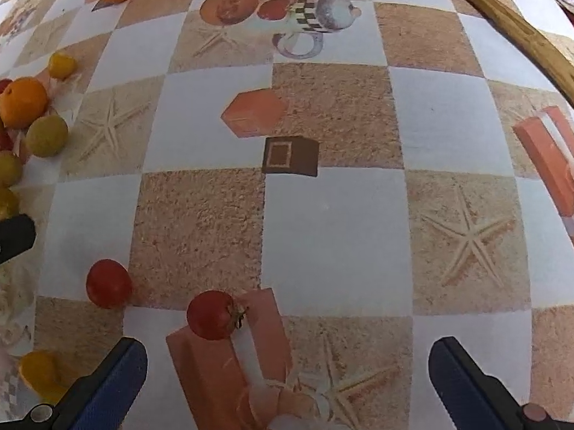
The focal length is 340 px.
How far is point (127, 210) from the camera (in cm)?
15.2
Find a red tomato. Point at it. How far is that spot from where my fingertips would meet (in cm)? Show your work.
Where the fingertips would meet: pixel (289, 337), depth ~ 12.9 cm
Red tomato: pixel (211, 313), depth ~ 12.2 cm
Forward = object depth - fingertip depth = 12.2 - 12.9 = -0.7 cm
Right of the fingertips ~ -2.9 cm
Down from the fingertips ~ -1.1 cm
Distance = sqrt(forward**2 + right**2 + down**2) = sqrt((-0.7)**2 + (-2.9)**2 + (-1.1)**2) = 3.2 cm
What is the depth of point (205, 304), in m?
0.123
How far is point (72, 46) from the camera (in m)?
0.196
